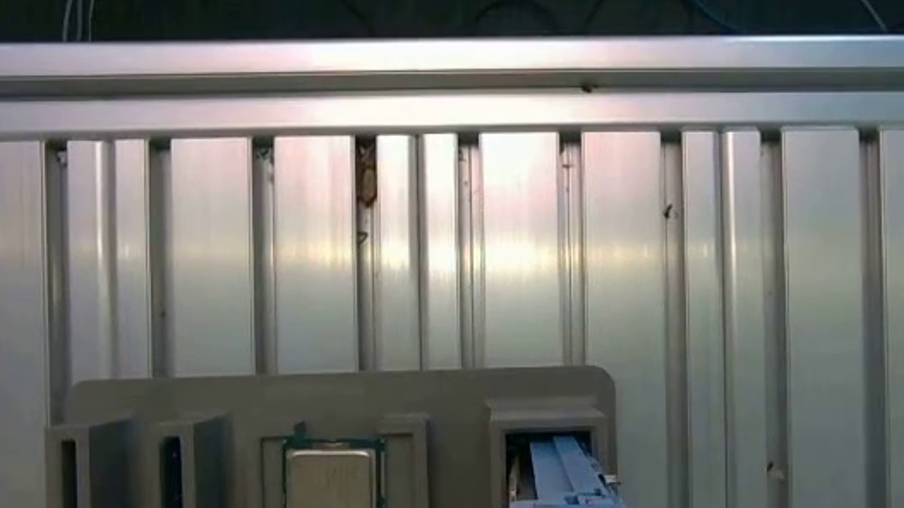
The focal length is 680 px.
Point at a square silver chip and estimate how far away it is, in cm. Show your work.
Position in the image: (331, 479)
Edges: (285, 489), (378, 489)
Size in the image = 378 − 285 = 93 px
Real size ≈ 3.3 cm
Distance = focal length × real size / size in the image = 680 × 3.3 / 93 = 24.1 cm
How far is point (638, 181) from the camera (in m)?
0.268
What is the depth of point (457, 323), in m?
0.264
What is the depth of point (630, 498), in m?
0.265
